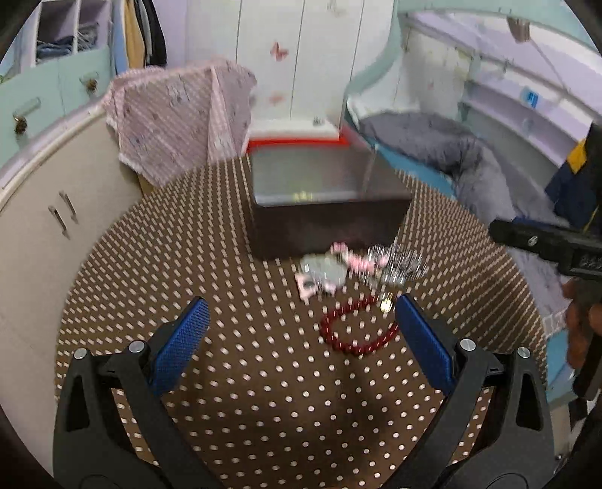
The camera is separated from the spot at (455, 82) by 137 cm.
The z-distance from the camera to the tabletop at (233, 376) is 13 cm.
From the look of it, the tin at (324, 222) is 19 cm from the camera.
Measured from the camera, the spot at (389, 313) is 18 cm away.
From the viewpoint of this photo, the spot at (224, 184) is 30 cm away.
The spot at (373, 208) and the spot at (237, 368) differ in depth, and the closer of them is the spot at (237, 368).
The actual distance between the tabletop at (233, 376) and the tin at (324, 222) is close to 14 cm.
